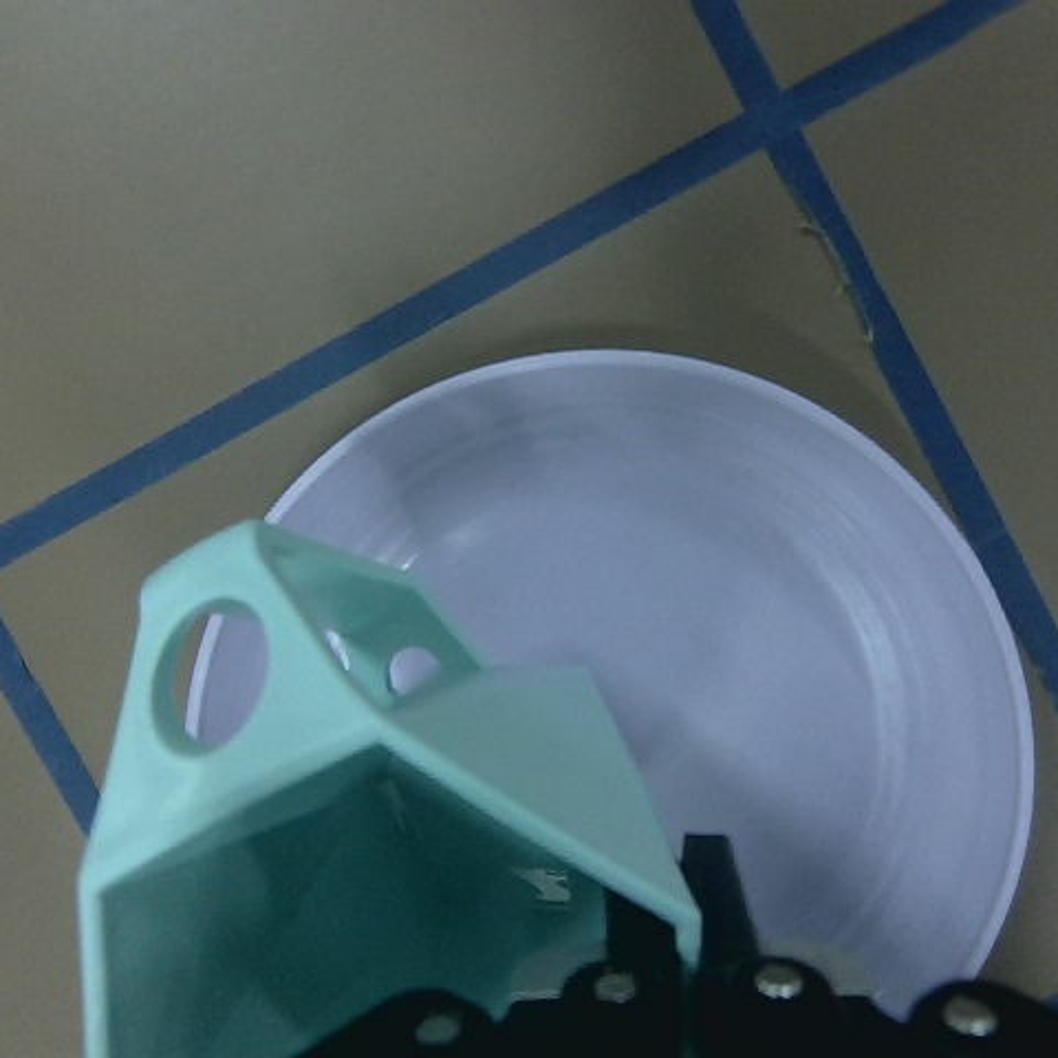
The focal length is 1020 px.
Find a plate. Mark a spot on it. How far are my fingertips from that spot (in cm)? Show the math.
Where the fingertips would meet: at (667, 899), depth ~ 16.0 cm
Plate: at (653, 519), depth ~ 25.7 cm
Ahead = object depth - fingertip depth = 25.7 - 16.0 = 9.7 cm
Right of the fingertips ~ 0.4 cm
Down from the fingertips ~ -6.1 cm
Straight-line distance = sqrt(ahead**2 + right**2 + down**2) = sqrt(9.7**2 + 0.4**2 + (-6.1)**2) = 11.5 cm
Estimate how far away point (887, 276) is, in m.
0.254
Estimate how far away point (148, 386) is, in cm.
26.3
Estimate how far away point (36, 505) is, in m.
0.266
